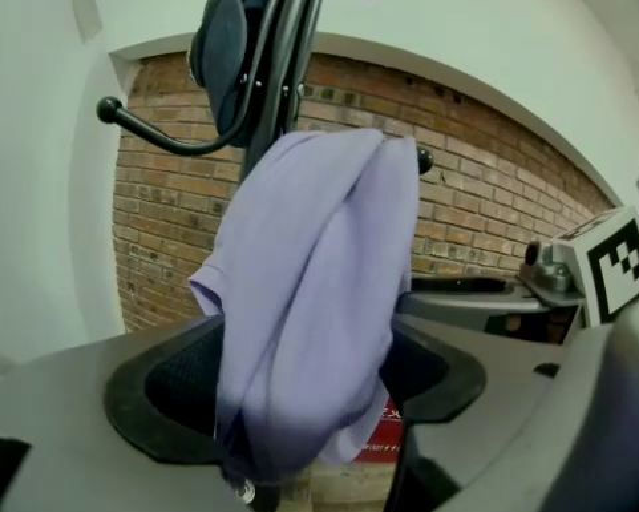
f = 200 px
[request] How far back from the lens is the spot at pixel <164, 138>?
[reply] 0.111 m.
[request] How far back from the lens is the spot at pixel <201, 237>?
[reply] 0.594 m.
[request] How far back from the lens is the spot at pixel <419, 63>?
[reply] 0.363 m.
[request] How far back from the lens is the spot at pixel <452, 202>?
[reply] 0.586 m.
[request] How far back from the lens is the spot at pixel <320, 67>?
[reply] 0.446 m.
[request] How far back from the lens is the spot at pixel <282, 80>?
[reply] 0.130 m.
